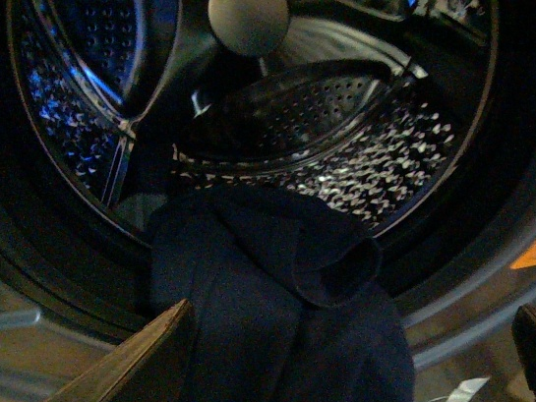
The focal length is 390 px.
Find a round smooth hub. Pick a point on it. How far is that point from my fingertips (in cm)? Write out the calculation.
Where the fingertips would meet: at (354, 312), depth ≈ 10.2 cm
Round smooth hub: at (250, 27), depth ≈ 54.2 cm
Forward = object depth - fingertip depth = 54.2 - 10.2 = 44.0 cm
Right of the fingertips ≈ -9.9 cm
Down from the fingertips ≈ -31.7 cm
Distance = √(forward² + right² + down²) = √(44.0² + (-9.9)² + (-31.7)²) = 55.1 cm
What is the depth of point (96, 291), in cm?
25.9
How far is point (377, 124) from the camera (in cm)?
66.1
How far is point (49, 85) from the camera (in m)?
0.495
